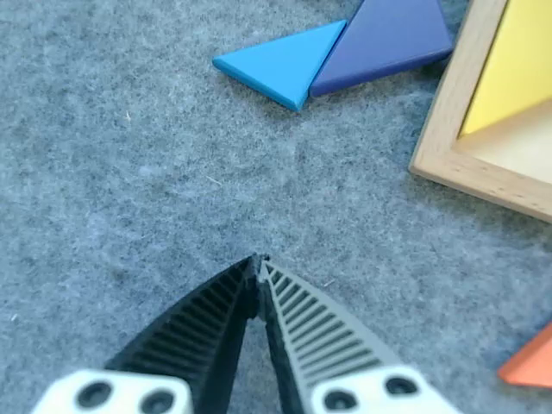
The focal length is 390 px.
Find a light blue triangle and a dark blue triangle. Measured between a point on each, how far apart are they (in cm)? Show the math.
Light blue triangle: at (280, 65), depth ~ 12.7 cm
Dark blue triangle: at (388, 39), depth ~ 12.5 cm
Difference in the image plane ~ 3.5 cm
Depth difference = 12.7 - 12.5 = 0.2 cm
Straight-line distance = sqrt(difference in the image plane**2 + depth difference**2) = sqrt(3.5**2 + 0.2**2) = 3.5 cm
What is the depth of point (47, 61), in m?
0.147
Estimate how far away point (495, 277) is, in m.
0.123
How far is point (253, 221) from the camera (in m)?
0.134
